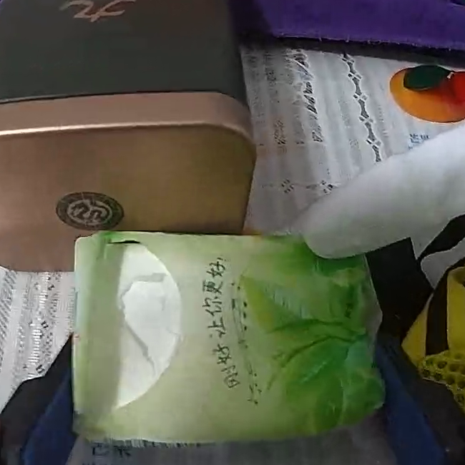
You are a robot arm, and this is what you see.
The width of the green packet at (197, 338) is 5 centimetres.
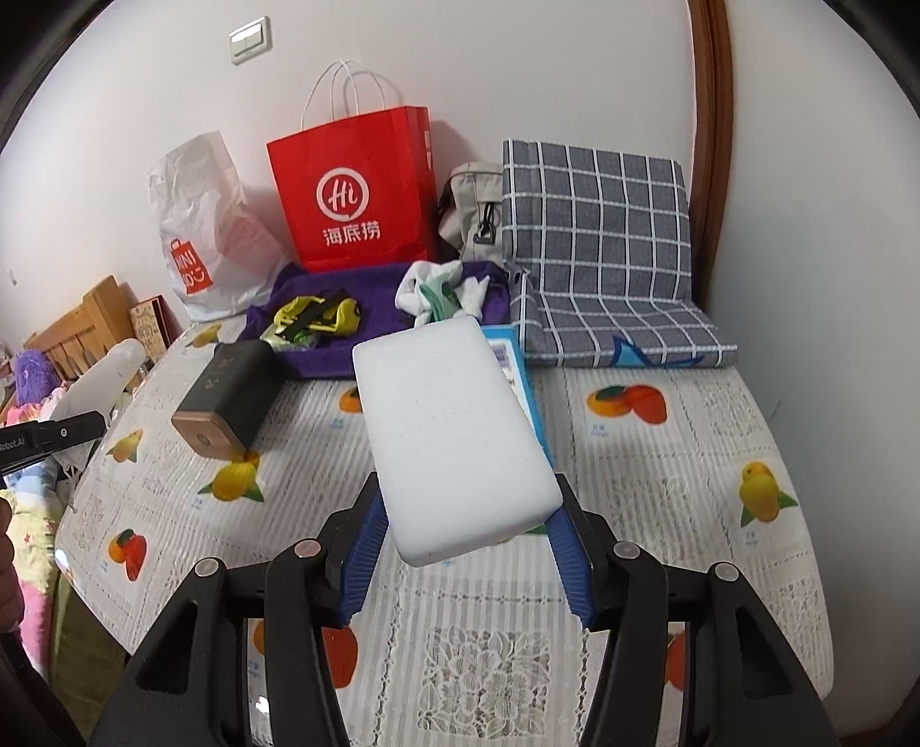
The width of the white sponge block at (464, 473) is 5 centimetres.
